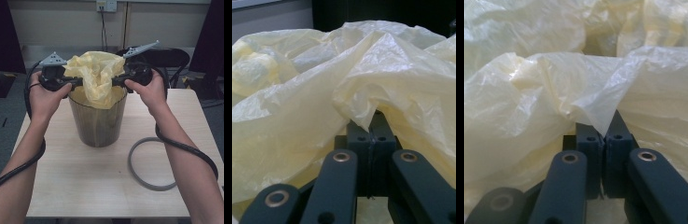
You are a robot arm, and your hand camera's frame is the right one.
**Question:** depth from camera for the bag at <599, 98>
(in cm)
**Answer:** 9.4 cm

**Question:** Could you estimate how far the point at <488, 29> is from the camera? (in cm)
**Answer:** 12.9 cm

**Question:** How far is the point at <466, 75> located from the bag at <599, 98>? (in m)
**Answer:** 0.082 m

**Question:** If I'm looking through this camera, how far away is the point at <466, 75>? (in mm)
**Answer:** 125 mm

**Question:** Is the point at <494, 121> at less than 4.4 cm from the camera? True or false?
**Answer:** false

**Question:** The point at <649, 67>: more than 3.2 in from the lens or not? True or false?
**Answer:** true

